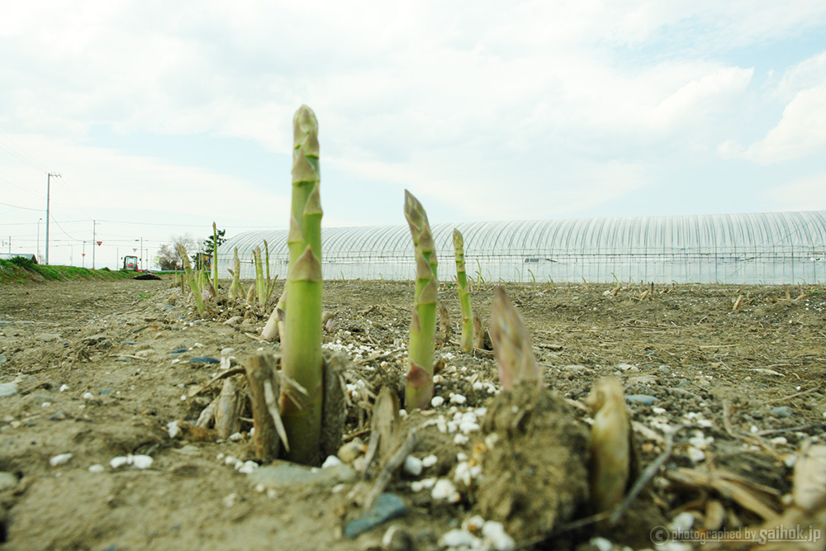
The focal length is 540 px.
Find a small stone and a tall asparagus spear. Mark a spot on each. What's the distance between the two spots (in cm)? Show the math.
Small stone: at (377, 515), depth ≈ 24.8 cm
Tall asparagus spear: at (303, 298), depth ≈ 31.4 cm
Offset across the image ≈ 10.8 cm
Depth offset = 31.4 − 24.8 = 6.6 cm
Total distance = √(offset across the image² + depth offset²) = √(10.8² + 6.6²) = 12.7 cm
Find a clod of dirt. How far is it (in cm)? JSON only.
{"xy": [533, 463], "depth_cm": 23.5}
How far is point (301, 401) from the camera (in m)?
0.320
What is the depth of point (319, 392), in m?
0.327
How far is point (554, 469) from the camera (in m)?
0.230
